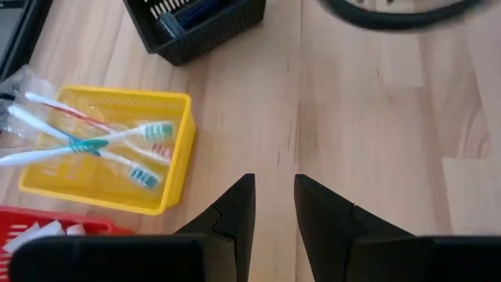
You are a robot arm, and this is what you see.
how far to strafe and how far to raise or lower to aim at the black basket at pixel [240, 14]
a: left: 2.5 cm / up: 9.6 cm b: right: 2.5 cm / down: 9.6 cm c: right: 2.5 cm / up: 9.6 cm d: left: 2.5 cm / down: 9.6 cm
a
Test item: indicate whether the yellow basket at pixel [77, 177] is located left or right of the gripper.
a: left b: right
a
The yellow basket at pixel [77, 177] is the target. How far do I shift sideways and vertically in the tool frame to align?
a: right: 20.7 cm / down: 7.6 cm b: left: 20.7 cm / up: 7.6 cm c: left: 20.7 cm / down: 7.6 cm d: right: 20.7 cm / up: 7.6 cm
c
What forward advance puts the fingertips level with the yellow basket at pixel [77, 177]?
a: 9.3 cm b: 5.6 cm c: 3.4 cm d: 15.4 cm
d
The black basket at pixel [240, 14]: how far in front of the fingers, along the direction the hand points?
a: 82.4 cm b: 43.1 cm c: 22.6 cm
c
